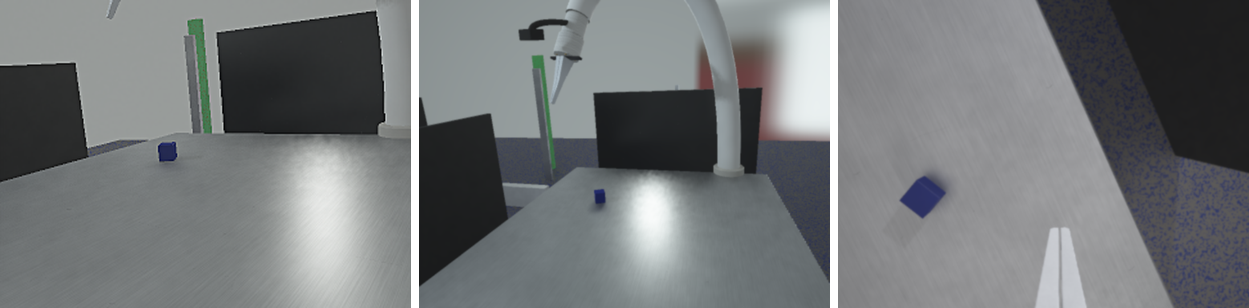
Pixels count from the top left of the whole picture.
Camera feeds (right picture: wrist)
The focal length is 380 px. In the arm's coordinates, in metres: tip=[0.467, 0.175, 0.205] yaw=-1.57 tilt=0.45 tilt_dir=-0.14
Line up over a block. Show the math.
Block: pixel (922, 196)
Spot straight below the gripper: (1043, 164)
Gap right in the image ~ -0.114 m
Gap up in the image ~ -0.025 m
Image right, in the arm's axes = (cos(yaw), sin(yaw)) = (cos(-1.57), sin(-1.57)) = (0.001, -1.000)
Image up, in the arm's axes = (-sin(yaw), cos(yaw)) = (1.000, 0.001)
Move = gap right * image right + gap up * image up = -0.114 * (0.001, -1.000) + (-0.025) * (1.000, 0.001) = (-0.025, 0.114) m
Target = tip + move = (0.467, 0.175) + (-0.025, 0.114) = (0.442, 0.289) m
Length of the move = sqrt((-0.025)**2 + 0.114**2) = 0.117 m
Lined up to begin with (within 0.02 m)? 0.117 >= 0.02, so no
